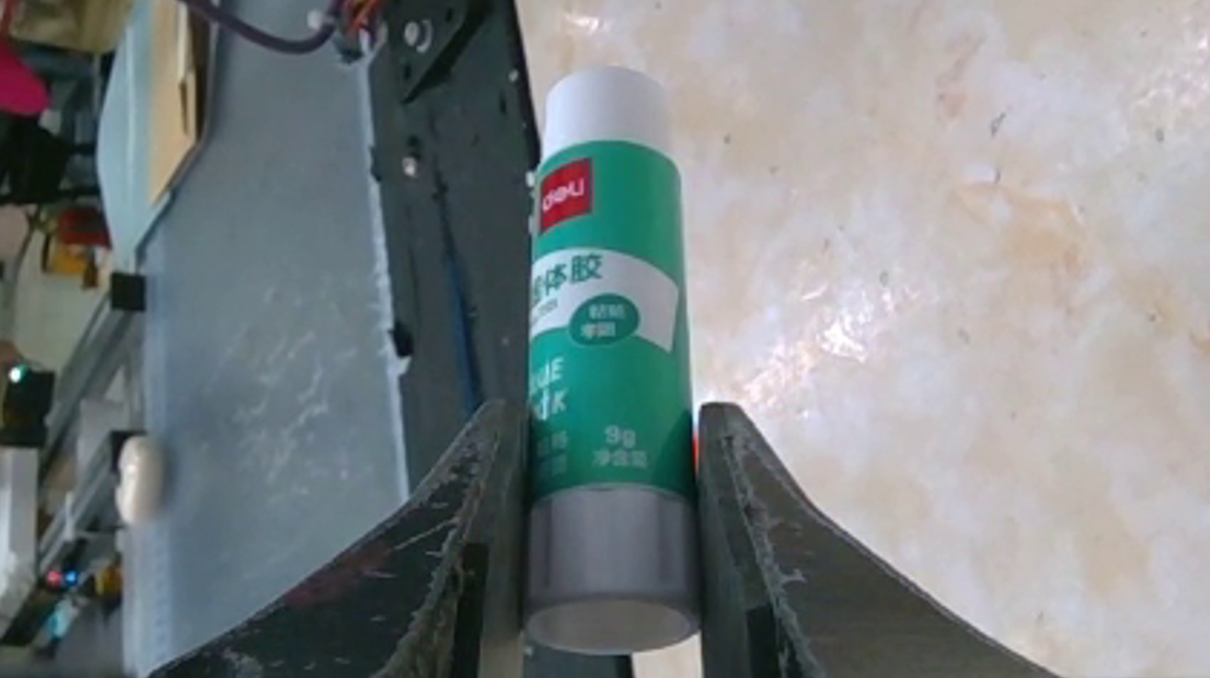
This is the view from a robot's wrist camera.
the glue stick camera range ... 0.125 m
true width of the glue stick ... 0.018 m
